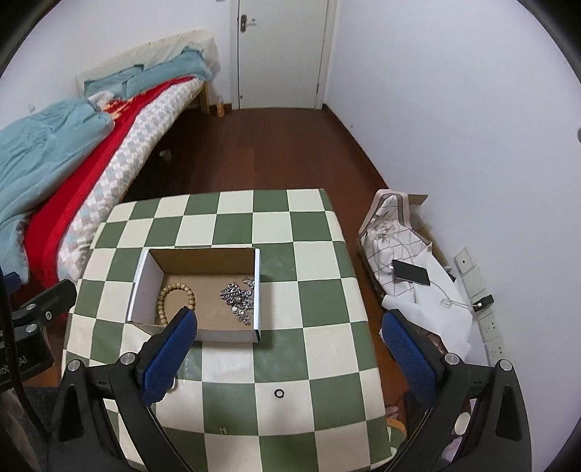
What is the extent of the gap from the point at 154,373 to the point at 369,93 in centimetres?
160.5

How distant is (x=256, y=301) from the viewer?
0.267m

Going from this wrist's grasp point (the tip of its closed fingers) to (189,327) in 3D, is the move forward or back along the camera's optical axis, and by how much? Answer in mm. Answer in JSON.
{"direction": "back", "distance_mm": 33}

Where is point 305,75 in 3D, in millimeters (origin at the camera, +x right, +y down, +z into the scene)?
(163, -1663, 1699)

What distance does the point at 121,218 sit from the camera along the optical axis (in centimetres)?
42.5

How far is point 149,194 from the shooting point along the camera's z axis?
1114 mm

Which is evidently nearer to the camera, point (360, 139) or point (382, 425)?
point (382, 425)

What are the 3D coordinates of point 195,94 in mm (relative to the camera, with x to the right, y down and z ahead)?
(-679, -1100, 1241)

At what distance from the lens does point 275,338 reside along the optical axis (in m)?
0.308

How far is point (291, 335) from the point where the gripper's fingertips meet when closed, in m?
0.206

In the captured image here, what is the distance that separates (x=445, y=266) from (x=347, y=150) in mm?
1151

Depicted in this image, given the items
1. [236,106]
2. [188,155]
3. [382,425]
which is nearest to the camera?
[382,425]

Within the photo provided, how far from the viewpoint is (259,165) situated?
1.309 m

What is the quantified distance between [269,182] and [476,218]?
3.382 feet

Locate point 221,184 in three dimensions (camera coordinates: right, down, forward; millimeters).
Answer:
(-378, -346, 1179)

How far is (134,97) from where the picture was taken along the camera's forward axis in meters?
1.057

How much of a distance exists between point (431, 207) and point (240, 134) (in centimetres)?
143.0

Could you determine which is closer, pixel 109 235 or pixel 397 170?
pixel 109 235

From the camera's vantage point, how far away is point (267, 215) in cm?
45.1

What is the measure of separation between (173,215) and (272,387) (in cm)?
38.7

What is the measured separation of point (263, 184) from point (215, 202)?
0.771m

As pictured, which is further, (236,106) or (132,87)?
(236,106)

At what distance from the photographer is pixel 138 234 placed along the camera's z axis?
1.312 ft

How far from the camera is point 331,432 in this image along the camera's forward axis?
225 millimetres

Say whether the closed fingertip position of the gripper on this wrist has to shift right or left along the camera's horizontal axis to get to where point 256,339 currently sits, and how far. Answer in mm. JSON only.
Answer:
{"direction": "left", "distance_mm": 45}

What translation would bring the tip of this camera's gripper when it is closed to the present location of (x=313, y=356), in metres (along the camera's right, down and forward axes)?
(0.034, 0.121, 0.166)

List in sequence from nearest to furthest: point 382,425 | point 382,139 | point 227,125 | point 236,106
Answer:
1. point 382,425
2. point 382,139
3. point 227,125
4. point 236,106
